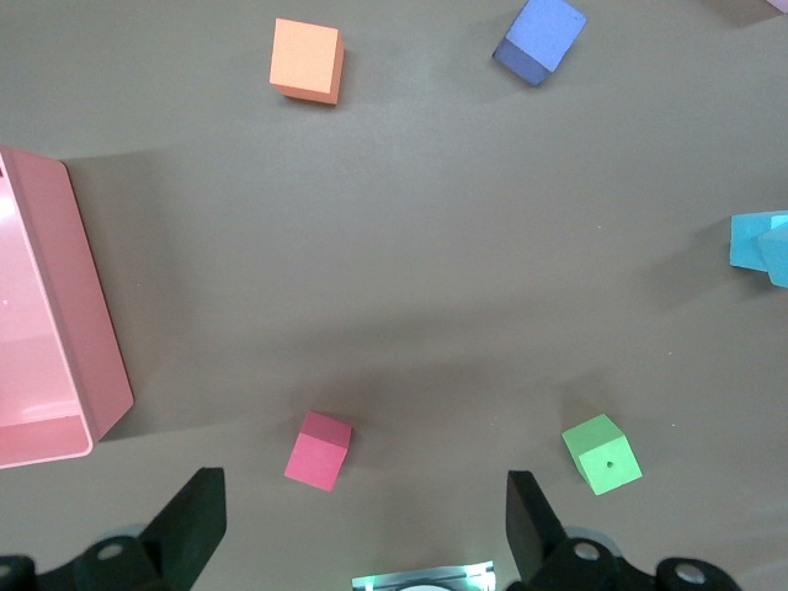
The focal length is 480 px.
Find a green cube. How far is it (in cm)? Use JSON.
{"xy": [600, 450], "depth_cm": 55.5}
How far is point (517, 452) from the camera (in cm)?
61.7
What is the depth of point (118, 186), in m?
0.540
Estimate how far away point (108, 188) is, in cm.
54.0
